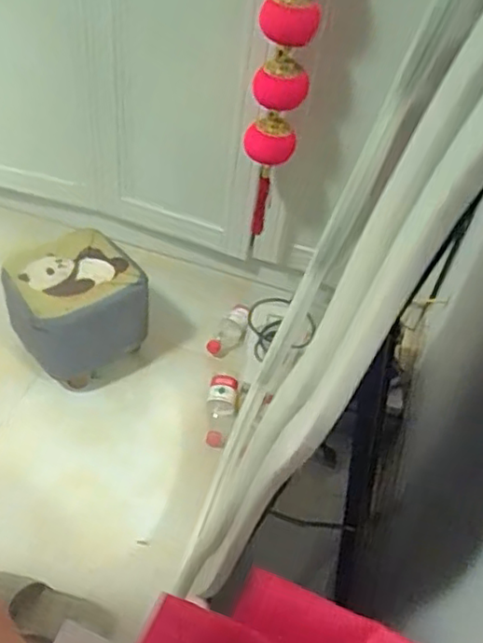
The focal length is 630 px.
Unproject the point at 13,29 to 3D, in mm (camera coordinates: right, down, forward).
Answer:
(-516, -659, 1384)

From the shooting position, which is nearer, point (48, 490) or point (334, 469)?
point (48, 490)

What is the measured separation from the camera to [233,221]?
4.916 feet

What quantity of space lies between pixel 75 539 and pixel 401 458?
64.2 centimetres

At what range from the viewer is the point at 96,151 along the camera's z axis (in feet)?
5.162

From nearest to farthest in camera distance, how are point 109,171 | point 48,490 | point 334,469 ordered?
1. point 48,490
2. point 334,469
3. point 109,171

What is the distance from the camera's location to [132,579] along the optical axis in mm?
1068

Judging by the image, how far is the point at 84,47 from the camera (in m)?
1.430

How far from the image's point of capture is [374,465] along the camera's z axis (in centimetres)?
127.8

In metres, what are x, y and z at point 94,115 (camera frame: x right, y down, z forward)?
(-0.365, -0.508, 1.527)

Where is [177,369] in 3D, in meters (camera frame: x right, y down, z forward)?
(-0.141, 0.105, 1.347)

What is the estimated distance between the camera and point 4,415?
1286 millimetres

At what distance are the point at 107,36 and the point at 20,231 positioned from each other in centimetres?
64.0

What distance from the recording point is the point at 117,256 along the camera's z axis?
1.341 meters

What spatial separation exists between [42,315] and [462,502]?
0.862m

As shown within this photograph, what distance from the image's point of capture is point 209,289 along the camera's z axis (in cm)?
170.6

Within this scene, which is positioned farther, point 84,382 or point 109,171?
point 109,171

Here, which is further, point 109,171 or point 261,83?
point 109,171

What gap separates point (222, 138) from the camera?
136.8cm

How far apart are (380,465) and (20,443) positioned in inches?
28.78

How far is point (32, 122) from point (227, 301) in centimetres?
68.5

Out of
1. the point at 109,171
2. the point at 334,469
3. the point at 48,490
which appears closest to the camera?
the point at 48,490

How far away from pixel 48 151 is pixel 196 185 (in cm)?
41.7
